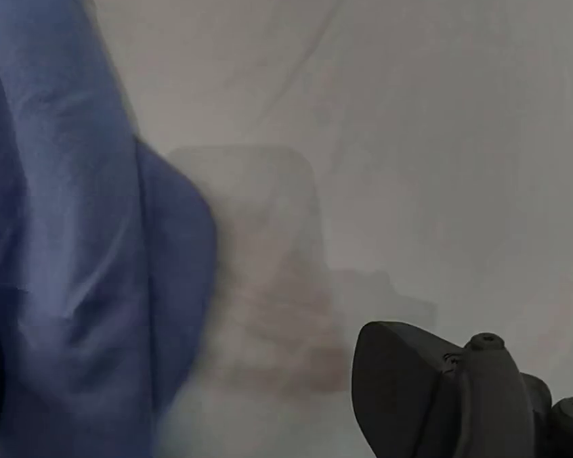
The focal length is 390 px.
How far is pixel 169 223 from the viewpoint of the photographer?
4.55 inches

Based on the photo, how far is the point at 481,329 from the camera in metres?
0.140

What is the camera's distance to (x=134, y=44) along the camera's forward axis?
0.117 meters

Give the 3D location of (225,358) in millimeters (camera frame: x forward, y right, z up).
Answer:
(119, -18, -42)

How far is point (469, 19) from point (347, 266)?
146 millimetres

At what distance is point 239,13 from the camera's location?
0.132 metres

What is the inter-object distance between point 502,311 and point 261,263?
102 millimetres

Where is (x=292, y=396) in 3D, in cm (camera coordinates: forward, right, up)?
(12.3, 0.5, -5.6)

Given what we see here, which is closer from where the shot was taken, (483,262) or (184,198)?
(184,198)

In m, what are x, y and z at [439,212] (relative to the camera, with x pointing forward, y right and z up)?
(0.141, 0.058, 0.004)

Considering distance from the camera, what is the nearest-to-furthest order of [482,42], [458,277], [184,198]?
[184,198] < [458,277] < [482,42]

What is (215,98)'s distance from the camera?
123 millimetres

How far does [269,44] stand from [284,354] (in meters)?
0.110

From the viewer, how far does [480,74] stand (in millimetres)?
163

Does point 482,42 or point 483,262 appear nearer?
point 483,262

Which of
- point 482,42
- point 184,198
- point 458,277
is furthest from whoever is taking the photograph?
point 482,42

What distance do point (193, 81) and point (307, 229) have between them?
0.207ft

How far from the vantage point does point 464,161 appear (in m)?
0.149

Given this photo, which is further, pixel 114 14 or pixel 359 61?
pixel 359 61

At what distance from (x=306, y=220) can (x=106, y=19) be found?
104 millimetres

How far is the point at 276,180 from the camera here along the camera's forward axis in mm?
125

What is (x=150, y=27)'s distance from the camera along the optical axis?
120 mm
